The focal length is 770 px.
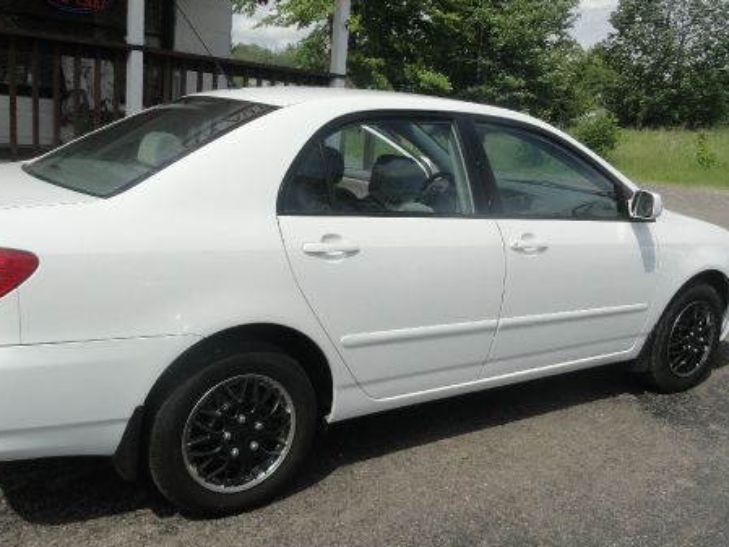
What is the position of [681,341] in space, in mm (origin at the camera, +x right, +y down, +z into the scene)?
(1876, 405, 4629)

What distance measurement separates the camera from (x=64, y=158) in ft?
11.4

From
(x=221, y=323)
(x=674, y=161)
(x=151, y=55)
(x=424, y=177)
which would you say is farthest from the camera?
(x=674, y=161)

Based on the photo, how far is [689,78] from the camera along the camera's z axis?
51.4 meters

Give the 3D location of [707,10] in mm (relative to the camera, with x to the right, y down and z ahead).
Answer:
(22799, -17526, 52050)

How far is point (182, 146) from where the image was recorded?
3.00 metres

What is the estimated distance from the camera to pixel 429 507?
126 inches

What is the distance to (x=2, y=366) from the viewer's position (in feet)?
7.91

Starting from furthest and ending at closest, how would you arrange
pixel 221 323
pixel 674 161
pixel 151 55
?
pixel 674 161, pixel 151 55, pixel 221 323

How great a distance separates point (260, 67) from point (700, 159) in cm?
2024

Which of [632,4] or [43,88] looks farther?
[632,4]

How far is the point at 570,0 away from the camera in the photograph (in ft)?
89.0

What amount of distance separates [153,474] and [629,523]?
6.28ft

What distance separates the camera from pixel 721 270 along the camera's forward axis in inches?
183

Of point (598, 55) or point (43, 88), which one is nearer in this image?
point (43, 88)

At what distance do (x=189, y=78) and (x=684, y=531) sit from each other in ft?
23.2

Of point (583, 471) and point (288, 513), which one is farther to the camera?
point (583, 471)

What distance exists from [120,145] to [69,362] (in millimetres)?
1208

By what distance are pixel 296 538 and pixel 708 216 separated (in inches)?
505

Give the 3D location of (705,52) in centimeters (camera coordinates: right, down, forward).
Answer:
(2277, -1477, 5223)

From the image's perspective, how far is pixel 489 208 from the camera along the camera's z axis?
143 inches

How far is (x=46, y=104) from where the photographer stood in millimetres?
8164

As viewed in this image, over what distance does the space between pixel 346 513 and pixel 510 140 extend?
6.60ft
